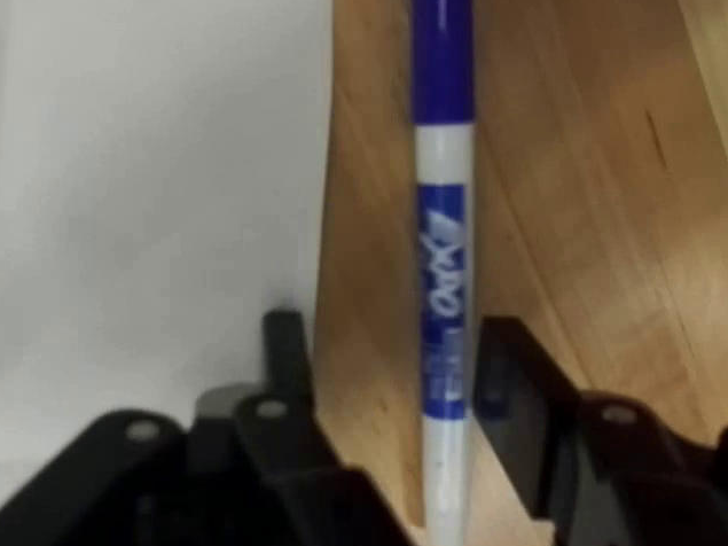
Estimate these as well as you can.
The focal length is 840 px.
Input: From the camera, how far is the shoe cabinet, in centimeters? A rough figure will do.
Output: can't see any shoe cabinet
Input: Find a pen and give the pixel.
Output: (444, 154)
